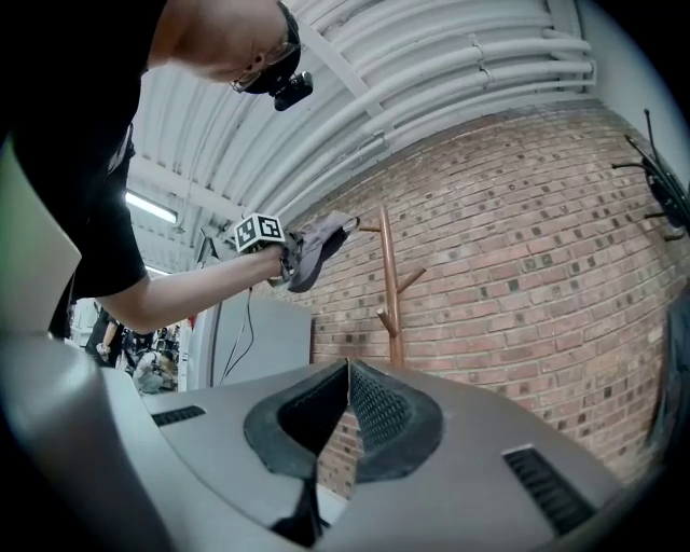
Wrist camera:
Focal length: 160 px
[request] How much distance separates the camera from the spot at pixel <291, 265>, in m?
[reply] 0.373 meters.
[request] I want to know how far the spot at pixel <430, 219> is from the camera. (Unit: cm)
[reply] 69.9 centimeters.
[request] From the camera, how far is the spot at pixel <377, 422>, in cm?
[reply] 6.8 centimeters.
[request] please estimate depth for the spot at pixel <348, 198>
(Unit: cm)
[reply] 114.2 centimeters.
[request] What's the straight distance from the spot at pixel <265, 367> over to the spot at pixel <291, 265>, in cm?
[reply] 53.5 centimeters.
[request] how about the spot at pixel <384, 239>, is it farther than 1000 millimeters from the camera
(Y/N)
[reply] N.
